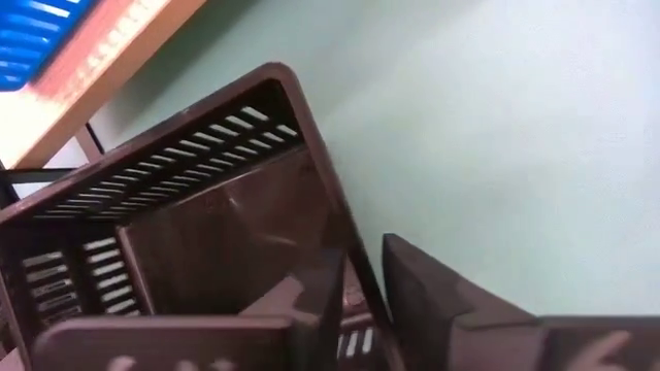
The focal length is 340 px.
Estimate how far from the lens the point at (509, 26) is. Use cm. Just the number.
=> 12.5
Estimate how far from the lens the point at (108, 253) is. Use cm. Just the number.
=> 15.8
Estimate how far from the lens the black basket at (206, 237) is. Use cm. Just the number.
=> 15.8
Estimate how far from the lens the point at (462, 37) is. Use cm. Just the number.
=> 12.9
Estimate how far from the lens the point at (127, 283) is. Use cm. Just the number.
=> 16.2
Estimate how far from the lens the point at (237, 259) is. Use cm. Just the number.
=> 15.5
